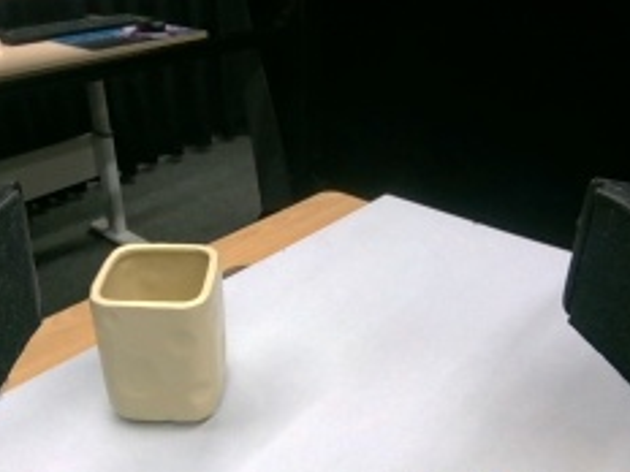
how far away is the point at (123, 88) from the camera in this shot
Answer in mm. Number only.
2357

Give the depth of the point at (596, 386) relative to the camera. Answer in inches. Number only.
18.4

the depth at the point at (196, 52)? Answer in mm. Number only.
1421

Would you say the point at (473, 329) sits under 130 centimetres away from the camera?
yes

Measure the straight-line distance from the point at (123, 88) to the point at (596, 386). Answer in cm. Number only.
225.7

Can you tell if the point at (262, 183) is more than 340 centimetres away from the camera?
no

